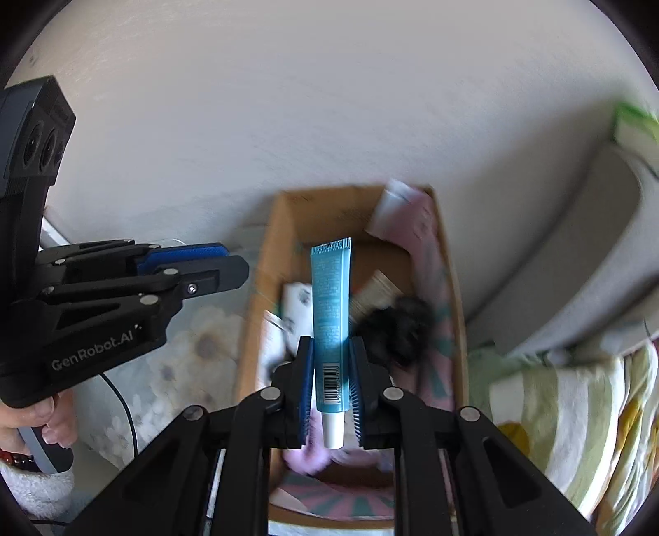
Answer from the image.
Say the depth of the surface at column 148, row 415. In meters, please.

0.24 meters

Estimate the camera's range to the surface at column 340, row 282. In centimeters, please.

11 centimeters

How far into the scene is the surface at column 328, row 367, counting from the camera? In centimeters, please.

11 centimeters

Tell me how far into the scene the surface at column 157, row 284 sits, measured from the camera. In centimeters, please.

8 centimeters

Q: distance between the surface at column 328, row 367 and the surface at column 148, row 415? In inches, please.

13 inches

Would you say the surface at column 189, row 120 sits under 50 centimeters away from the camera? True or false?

true

